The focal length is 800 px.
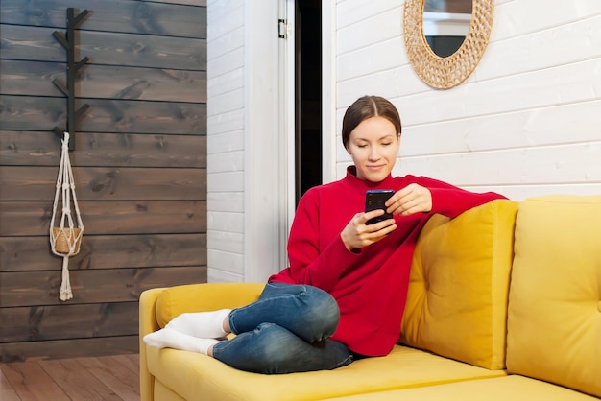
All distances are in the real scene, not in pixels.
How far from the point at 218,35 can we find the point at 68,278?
159cm

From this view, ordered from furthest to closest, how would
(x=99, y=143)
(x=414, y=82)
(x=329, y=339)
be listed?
(x=99, y=143) > (x=414, y=82) > (x=329, y=339)

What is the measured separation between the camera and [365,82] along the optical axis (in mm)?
3129

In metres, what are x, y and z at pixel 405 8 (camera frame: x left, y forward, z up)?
(-0.38, 2.85, 0.69)

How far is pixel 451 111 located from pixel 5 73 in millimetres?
2633

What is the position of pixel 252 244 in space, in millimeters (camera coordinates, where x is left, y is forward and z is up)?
(240, 4027, -221)

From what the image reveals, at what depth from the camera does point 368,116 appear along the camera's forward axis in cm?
227

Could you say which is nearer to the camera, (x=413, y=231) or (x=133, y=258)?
(x=413, y=231)

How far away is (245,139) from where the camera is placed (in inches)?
162

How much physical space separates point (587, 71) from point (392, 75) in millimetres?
935

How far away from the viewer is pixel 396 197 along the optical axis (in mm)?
2094

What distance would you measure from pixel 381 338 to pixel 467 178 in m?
0.65

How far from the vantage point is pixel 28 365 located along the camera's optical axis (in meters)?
4.21

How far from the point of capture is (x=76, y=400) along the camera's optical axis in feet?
11.3

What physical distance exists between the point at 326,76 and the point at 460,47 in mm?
877

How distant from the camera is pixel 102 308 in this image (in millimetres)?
4426

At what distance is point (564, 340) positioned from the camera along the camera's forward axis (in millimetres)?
1776

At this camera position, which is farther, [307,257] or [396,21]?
[396,21]

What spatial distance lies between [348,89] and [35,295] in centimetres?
217

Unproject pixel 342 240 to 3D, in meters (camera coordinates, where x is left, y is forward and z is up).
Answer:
(-0.11, 2.14, -0.11)

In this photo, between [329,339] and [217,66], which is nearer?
[329,339]

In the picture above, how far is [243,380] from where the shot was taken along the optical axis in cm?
190

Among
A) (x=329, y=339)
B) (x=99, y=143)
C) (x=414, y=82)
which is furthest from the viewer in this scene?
(x=99, y=143)
